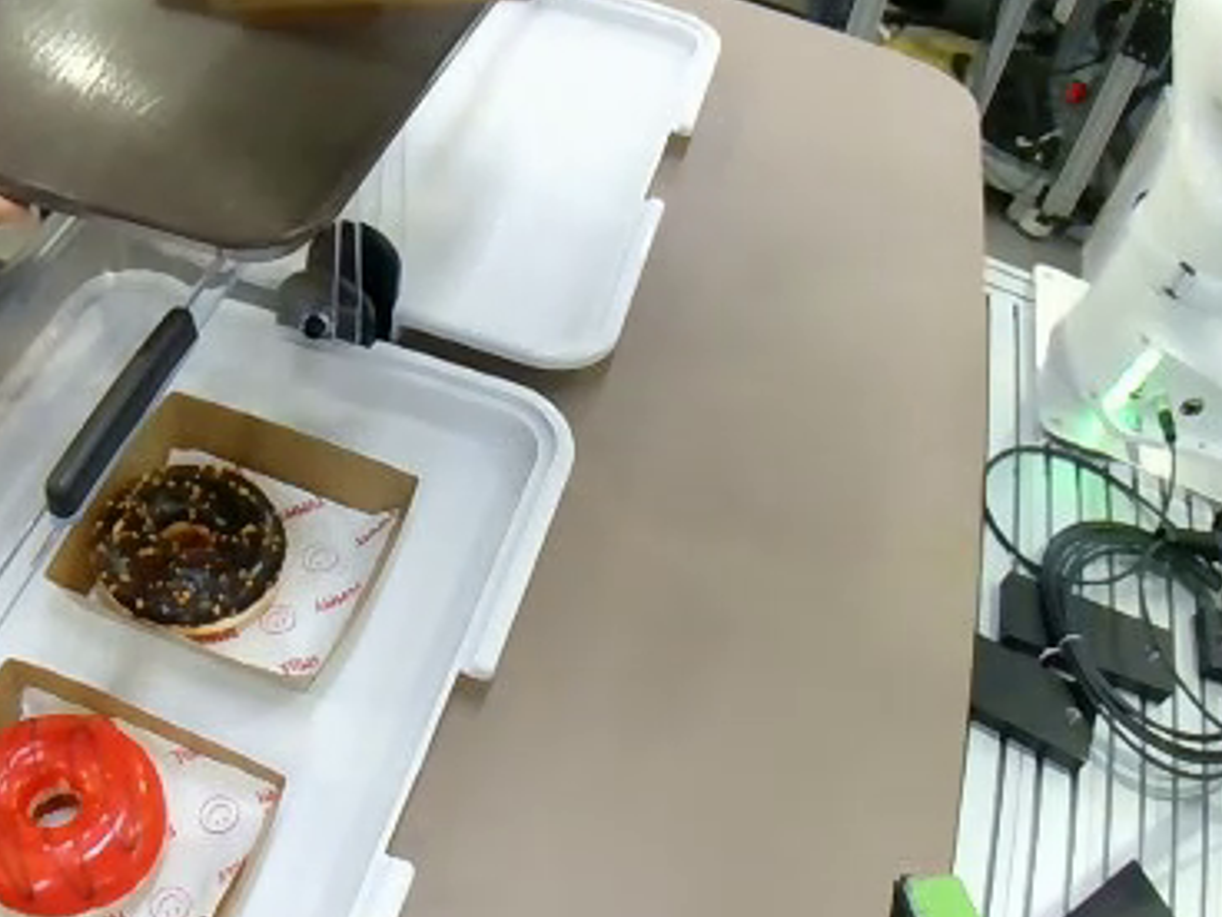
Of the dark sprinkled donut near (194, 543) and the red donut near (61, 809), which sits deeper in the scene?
dark sprinkled donut
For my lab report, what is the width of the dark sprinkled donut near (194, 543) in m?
0.090
